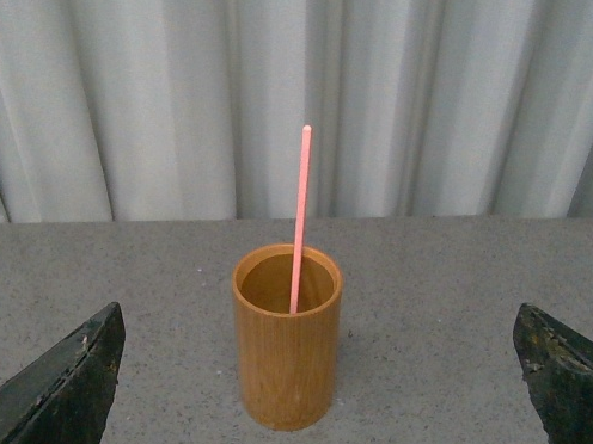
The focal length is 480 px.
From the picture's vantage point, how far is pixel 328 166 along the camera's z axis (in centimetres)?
65.6

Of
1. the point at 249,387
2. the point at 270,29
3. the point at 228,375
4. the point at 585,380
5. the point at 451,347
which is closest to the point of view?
the point at 585,380

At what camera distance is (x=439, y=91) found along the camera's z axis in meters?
0.626

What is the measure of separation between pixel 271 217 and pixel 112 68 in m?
0.286

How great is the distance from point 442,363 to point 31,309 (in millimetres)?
417

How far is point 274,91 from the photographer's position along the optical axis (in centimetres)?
57.4

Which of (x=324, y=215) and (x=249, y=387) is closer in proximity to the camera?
(x=249, y=387)

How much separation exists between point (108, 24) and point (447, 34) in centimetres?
40.2

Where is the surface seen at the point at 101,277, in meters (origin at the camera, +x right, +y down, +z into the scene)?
(-0.223, 0.063, 0.532)

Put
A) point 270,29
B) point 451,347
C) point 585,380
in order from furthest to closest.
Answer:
point 270,29
point 451,347
point 585,380

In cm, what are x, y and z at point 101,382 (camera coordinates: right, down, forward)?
(-3.6, 3.0, 8.7)

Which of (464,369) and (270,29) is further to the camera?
(270,29)

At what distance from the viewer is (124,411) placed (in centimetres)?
39.1

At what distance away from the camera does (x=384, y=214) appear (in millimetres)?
671

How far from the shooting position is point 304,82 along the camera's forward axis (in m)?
0.558

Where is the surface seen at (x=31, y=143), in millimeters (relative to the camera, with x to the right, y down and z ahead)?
(-321, -95, 556)

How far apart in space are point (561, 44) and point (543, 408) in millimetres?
628

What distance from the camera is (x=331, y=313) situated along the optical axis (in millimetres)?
329

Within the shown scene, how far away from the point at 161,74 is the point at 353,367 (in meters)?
0.373

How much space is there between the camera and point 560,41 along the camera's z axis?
593mm

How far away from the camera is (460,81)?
0.607 meters

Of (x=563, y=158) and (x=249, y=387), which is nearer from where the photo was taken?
(x=249, y=387)

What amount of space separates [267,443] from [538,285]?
35.5 cm
